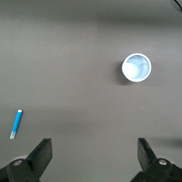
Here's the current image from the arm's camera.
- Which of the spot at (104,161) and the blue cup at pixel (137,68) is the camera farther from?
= spot at (104,161)
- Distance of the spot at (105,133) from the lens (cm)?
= 60.1
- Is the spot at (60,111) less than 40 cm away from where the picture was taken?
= No
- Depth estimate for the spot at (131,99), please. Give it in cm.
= 56.9
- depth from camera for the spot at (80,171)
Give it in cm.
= 64.1
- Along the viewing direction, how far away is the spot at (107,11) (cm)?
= 53.2
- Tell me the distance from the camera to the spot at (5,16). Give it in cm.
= 57.7
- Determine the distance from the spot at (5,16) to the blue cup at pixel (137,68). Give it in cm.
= 53.3
